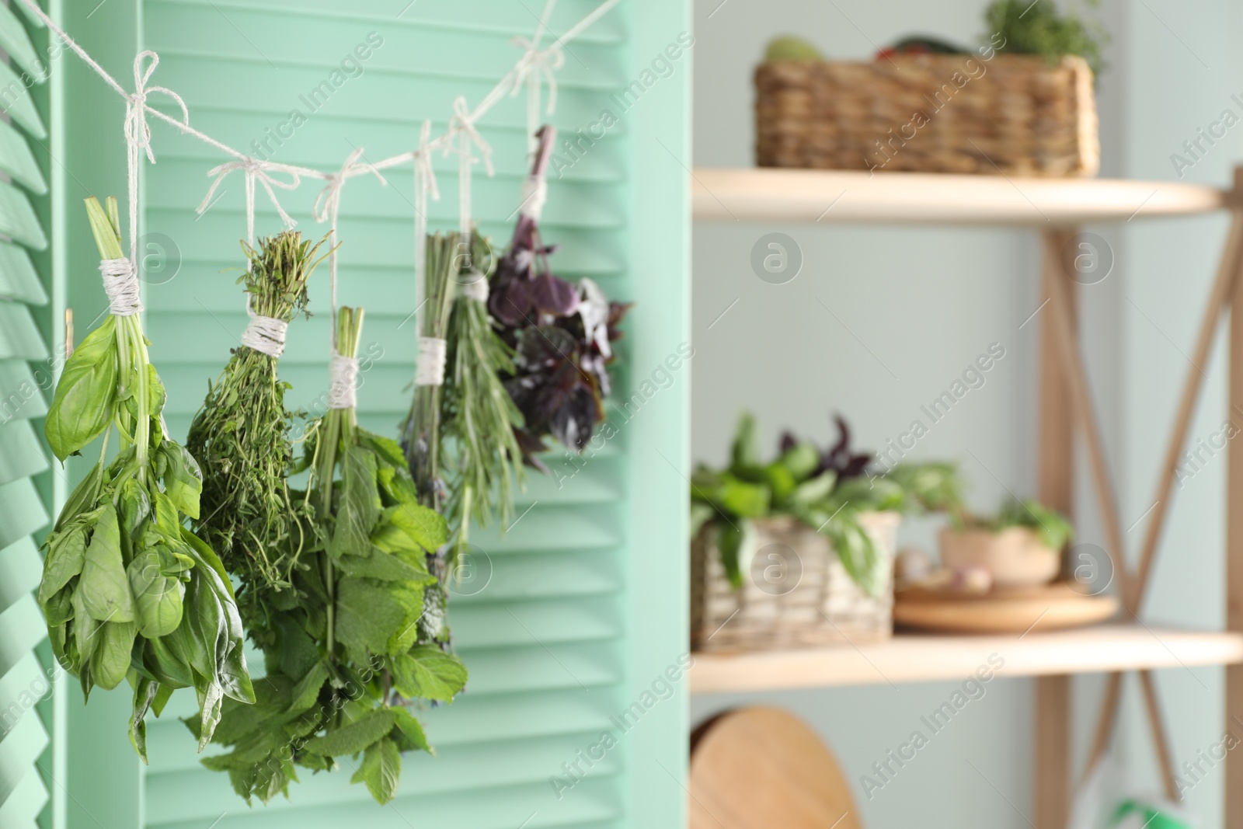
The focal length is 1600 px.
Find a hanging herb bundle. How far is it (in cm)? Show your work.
Location: (134, 531)
Edge pixels: (88, 203), (143, 754)
Size in the image = sqrt((143 - 88)**2 + (754 - 203)**2) = 554 px
Real size ~ 30.5 cm
Depth = focal length * real size / size in the image = 1600 * 30.5 / 554 = 88.1 cm
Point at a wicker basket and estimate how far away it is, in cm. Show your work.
Location: (930, 114)
Edge pixels: (756, 112), (1094, 117)
Size in the image = sqrt((1094 - 756)**2 + (117 - 112)**2) = 338 px
Real size ~ 29.0 cm
Depth = focal length * real size / size in the image = 1600 * 29.0 / 338 = 137.3 cm
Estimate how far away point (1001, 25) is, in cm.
142.9
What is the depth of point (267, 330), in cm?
96.4
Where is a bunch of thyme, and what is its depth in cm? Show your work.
Location: (254, 435)
Edge pixels: (246, 614), (273, 238)
Size in the image = sqrt((273 - 246)**2 + (614 - 238)**2) = 377 px
Real size ~ 22.8 cm
Depth = focal length * real size / size in the image = 1600 * 22.8 / 377 = 96.8 cm
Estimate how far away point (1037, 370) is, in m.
1.754
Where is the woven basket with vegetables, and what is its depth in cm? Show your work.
Location: (801, 543)
Edge pixels: (691, 603), (950, 464)
Size in the image = sqrt((950 - 691)**2 + (603 - 464)**2) = 294 px
Real size ~ 25.1 cm
Depth = focal length * real size / size in the image = 1600 * 25.1 / 294 = 136.6 cm
